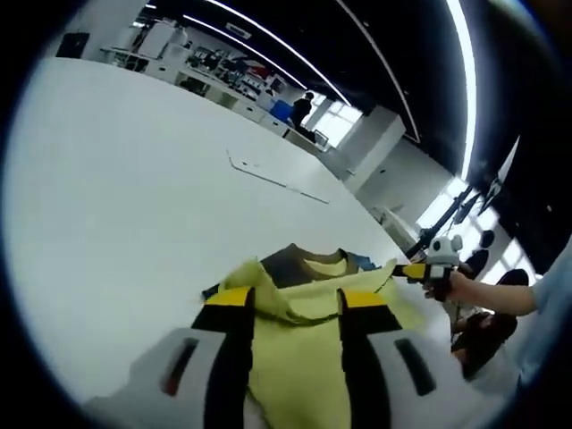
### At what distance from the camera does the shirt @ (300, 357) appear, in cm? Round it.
approximately 11 centimetres

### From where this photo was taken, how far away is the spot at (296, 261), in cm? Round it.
approximately 21 centimetres

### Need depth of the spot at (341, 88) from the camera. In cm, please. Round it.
approximately 466 centimetres

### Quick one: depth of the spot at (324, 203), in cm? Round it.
approximately 51 centimetres

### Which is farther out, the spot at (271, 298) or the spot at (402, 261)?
the spot at (402, 261)

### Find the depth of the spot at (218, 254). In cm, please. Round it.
approximately 16 centimetres

